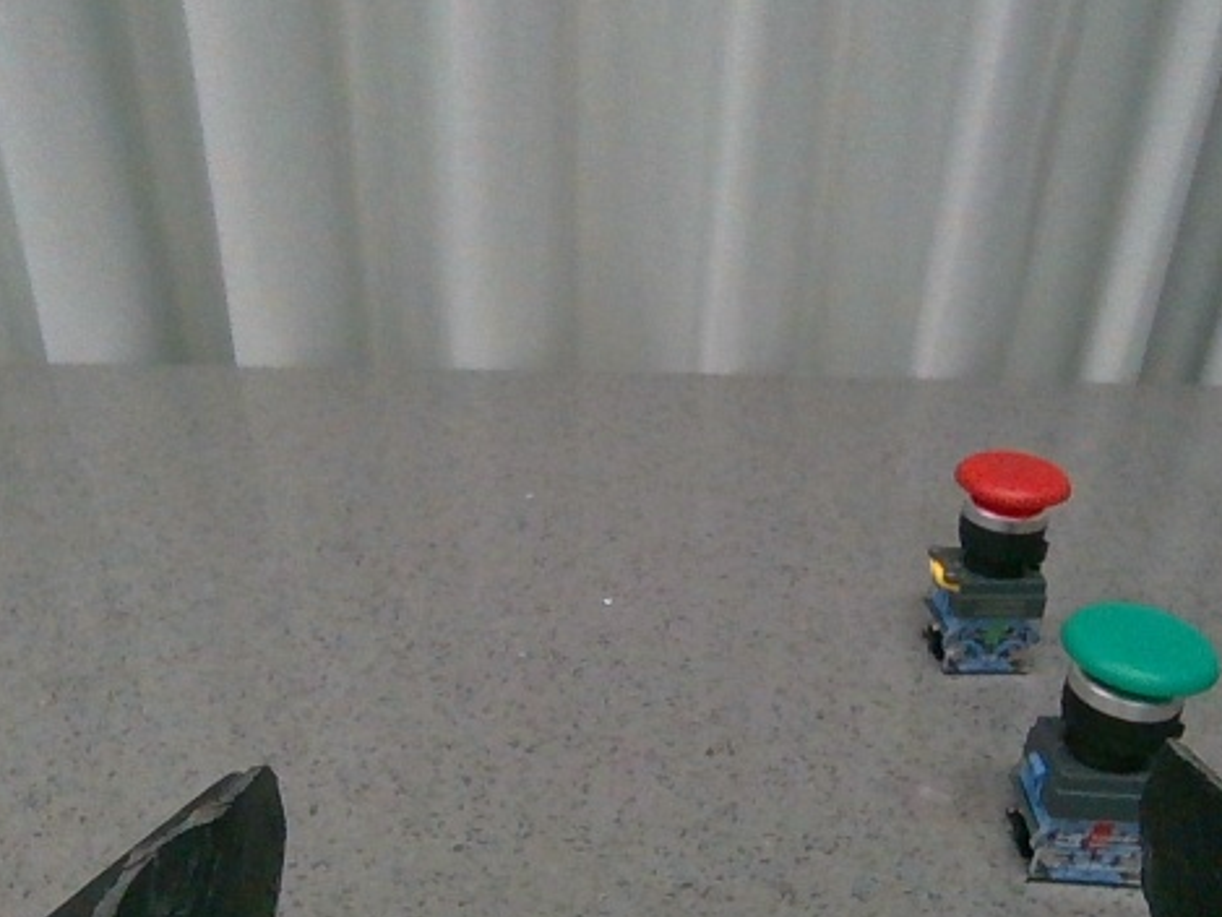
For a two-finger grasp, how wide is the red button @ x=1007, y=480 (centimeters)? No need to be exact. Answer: Looks like 4 cm.
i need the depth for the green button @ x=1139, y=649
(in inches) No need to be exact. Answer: About 10 in from the camera.
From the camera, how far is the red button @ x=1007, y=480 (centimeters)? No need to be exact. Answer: The depth is 35 cm.
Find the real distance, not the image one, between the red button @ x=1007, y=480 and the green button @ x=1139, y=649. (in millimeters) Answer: Straight line: 105 mm.
